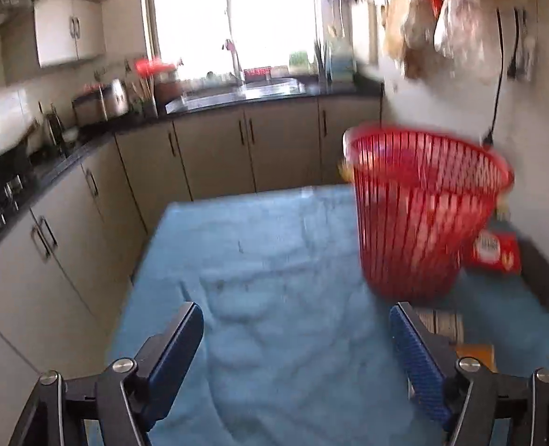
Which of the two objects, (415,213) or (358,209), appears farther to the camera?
(358,209)

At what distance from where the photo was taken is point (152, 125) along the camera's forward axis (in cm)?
132.7

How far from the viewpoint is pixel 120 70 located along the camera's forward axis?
5.160ft

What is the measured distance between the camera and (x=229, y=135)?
4.561ft

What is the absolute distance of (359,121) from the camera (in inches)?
54.20

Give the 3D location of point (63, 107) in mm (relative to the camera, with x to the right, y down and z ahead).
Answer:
(-1418, -764, 1420)

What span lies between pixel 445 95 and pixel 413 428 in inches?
37.60

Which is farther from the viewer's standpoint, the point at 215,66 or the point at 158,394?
the point at 215,66

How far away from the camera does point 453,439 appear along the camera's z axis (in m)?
0.042

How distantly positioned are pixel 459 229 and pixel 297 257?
0.804ft

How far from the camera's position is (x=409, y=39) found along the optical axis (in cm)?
73.0

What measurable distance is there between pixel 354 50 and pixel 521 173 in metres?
1.316

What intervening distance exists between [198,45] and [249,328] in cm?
190.3

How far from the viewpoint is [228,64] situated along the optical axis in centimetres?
167.4

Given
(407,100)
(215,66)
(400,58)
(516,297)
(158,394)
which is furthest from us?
(215,66)

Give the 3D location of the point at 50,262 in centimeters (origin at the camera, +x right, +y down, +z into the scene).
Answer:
(-80.5, 13.2, 79.1)

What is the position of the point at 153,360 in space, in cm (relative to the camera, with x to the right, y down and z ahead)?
(-3.9, 4.3, 7.8)

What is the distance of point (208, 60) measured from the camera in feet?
5.507

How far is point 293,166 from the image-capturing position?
1500 mm

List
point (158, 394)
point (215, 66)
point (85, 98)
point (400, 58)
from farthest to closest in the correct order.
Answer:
1. point (215, 66)
2. point (85, 98)
3. point (400, 58)
4. point (158, 394)

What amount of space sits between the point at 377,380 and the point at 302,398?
8.1cm

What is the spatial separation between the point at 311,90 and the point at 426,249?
1.294m

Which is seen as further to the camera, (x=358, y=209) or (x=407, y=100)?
(x=407, y=100)
